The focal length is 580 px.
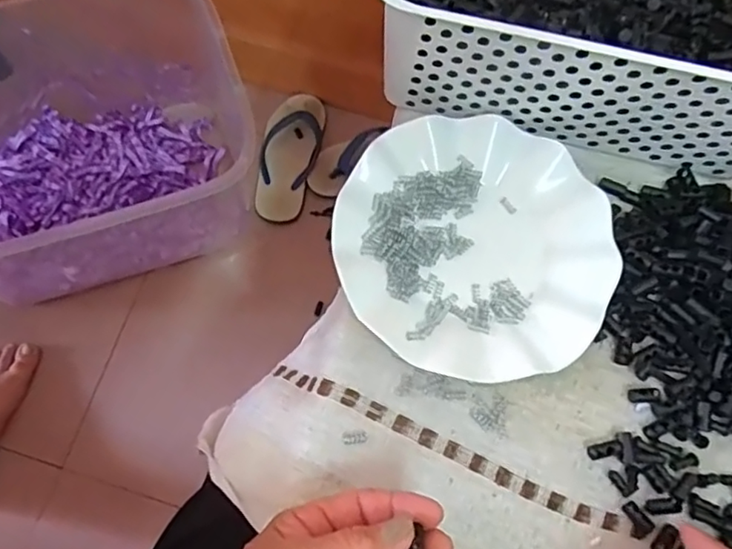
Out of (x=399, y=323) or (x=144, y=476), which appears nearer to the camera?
(x=399, y=323)

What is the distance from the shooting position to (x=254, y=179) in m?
0.920

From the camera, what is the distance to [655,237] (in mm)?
403

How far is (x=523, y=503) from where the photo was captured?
36.0 centimetres

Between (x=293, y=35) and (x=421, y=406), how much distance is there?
0.685 metres

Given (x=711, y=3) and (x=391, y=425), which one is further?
(x=711, y=3)

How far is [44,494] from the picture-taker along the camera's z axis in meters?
0.788

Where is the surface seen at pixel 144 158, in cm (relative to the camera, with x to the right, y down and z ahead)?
(-34.7, -18.2, 89.8)

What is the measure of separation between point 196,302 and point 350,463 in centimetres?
59.7

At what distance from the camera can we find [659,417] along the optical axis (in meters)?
0.378

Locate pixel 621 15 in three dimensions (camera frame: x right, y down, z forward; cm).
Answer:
(16.8, -17.0, 39.5)

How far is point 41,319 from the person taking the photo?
0.833 metres

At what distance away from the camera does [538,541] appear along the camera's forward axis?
0.352 metres

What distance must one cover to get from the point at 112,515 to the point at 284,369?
0.566 meters

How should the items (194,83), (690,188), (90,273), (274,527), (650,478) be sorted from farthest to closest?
(194,83) → (90,273) → (690,188) → (650,478) → (274,527)

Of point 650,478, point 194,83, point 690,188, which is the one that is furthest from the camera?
point 194,83

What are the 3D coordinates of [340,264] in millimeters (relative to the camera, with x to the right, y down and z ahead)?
(-17, -6, 376)

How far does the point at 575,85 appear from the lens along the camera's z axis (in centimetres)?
37.4

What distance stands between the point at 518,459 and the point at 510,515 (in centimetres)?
3.3

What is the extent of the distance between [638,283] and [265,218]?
24.71 inches

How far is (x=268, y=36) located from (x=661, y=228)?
676 mm

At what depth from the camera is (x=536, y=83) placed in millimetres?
380
